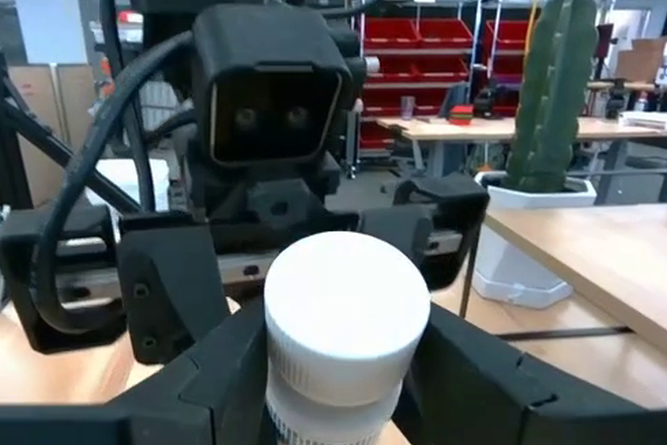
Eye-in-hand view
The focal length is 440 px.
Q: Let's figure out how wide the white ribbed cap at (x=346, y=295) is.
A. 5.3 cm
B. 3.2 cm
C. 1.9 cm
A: B.
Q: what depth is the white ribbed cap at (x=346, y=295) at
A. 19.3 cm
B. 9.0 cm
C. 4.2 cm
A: B.
